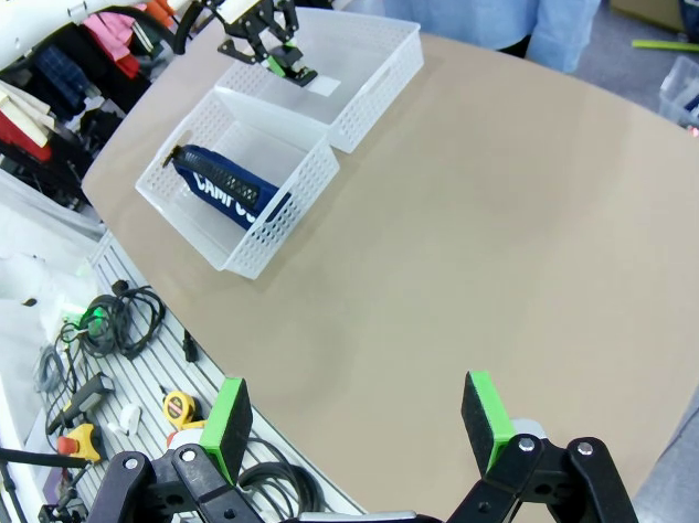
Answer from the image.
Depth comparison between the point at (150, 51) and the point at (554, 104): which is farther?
The farther one is the point at (150, 51).
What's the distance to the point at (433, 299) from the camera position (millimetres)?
Around 428 millimeters.
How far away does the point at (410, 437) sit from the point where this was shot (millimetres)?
382 millimeters.
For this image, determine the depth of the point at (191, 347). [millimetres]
I'd say 687 millimeters.
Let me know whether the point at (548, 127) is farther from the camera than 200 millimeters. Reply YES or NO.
YES.
